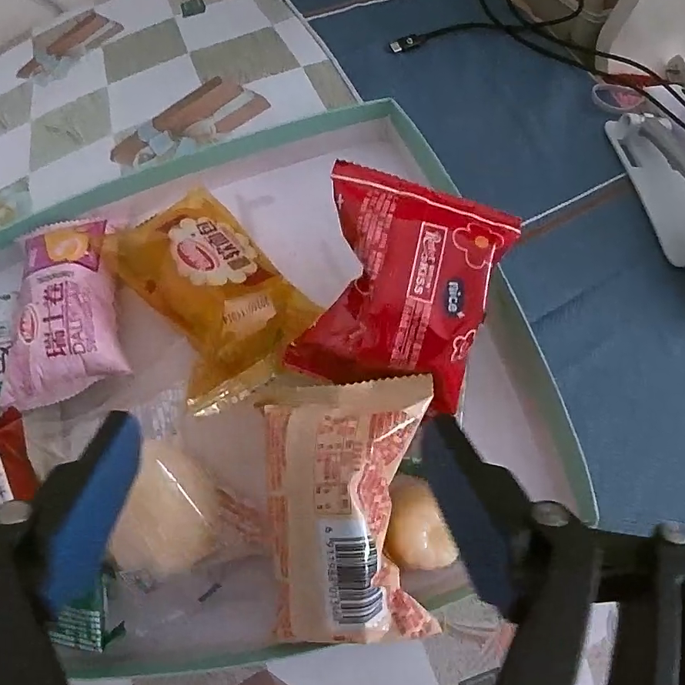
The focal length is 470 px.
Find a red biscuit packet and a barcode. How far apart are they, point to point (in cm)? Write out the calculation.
Red biscuit packet: pixel (428, 250), depth ~ 15.2 cm
Barcode: pixel (355, 597), depth ~ 11.9 cm
Difference across the image ~ 10.9 cm
Depth difference = 15.2 - 11.9 = 3.3 cm
Straight-line distance = sqrt(difference across the image**2 + depth difference**2) = sqrt(10.9**2 + 3.3**2) = 11.4 cm
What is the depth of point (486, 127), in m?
0.26
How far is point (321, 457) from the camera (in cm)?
14.0
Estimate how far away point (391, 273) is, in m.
0.15
